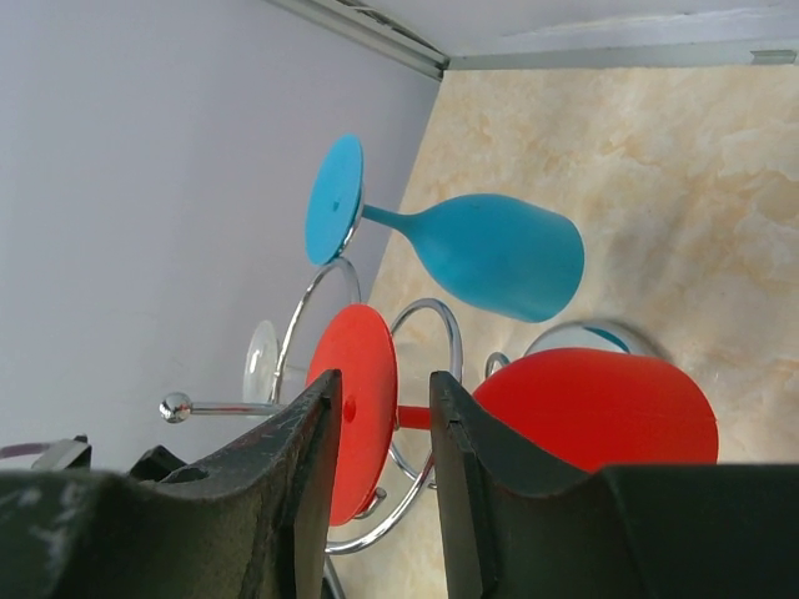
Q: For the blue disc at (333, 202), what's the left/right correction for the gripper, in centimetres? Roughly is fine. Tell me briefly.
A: Probably 3 cm left.
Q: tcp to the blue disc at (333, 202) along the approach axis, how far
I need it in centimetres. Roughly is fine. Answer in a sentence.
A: The blue disc at (333, 202) is 14 cm ahead.
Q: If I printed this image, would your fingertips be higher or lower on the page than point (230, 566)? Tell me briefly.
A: The fingertips are higher in the image.
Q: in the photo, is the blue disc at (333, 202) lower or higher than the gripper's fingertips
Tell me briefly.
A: In the photo, the blue disc at (333, 202) appears higher than the gripper's fingertips.
